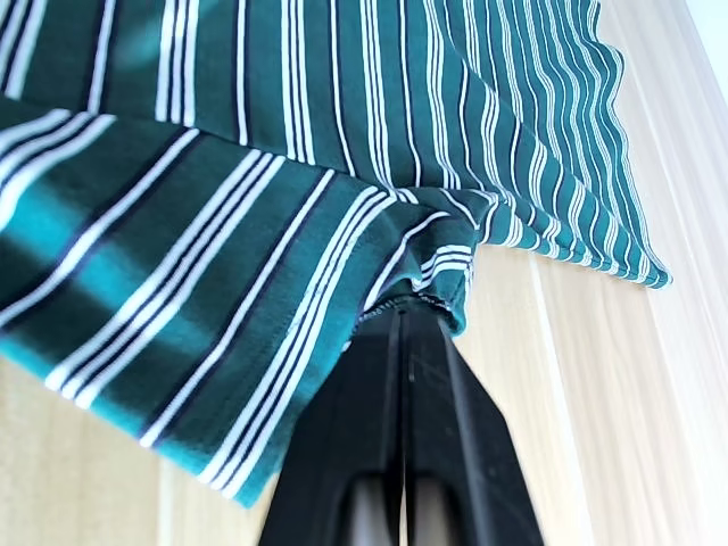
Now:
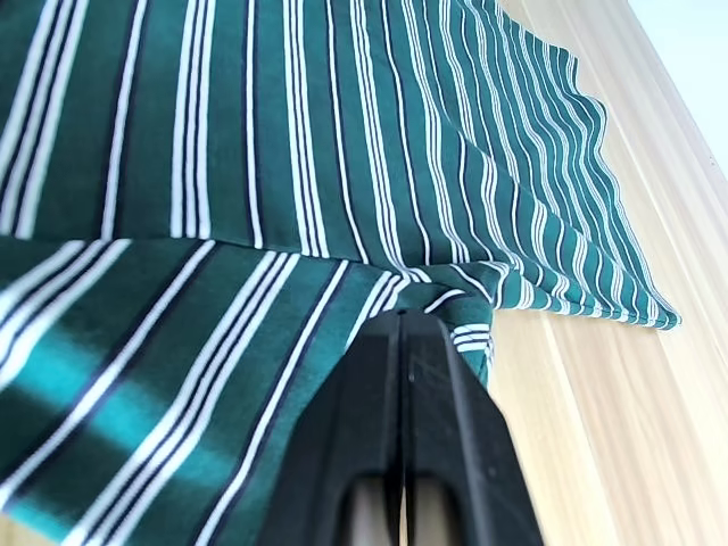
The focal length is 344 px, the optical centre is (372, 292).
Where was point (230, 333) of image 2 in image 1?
[212, 221]
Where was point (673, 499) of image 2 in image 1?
[641, 443]
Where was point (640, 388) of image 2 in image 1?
[621, 337]
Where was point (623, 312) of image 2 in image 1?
[614, 264]
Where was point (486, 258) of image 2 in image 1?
[477, 187]
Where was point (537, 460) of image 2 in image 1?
[507, 384]
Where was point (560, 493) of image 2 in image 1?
[526, 416]
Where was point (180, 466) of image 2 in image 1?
[160, 331]
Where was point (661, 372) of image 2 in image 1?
[645, 326]
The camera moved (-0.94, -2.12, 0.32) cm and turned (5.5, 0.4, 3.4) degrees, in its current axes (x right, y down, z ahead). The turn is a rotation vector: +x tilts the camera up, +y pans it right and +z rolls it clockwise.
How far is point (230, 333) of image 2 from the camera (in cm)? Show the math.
Same point in image 1: (212, 221)
Lens distortion: small
Without the rotation = (212, 221) rotated by (-5.5, -0.4, -3.4) degrees = (208, 264)
Shift in y = 264 - 333 = -69 px
Pixels from centre = 264 - 292 = -28 px
Depth = (focal length * move down - pixels from centre * move ahead) / shift = (344 * (-2.12) - (-28) * 0.32) / (-69) = (-729.28 - (-8.96)) / (-69) = -720.32 / (-69) = 10.4 cm
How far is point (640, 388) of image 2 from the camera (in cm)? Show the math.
Same point in image 1: (621, 337)
Lens distortion: small
Without the rotation = (621, 337) rotated by (-5.5, -0.4, -3.4) degrees = (624, 356)
Shift in y = 356 - 388 = -32 px
Pixels from centre = 356 - 292 = 64 px
Depth = (focal length * move down - pixels from centre * move ahead) / shift = (344 * (-2.12) - 64 * 0.32) / (-32) = (-729.28 - 20.48) / (-32) = -749.76 / (-32) = 23.4 cm
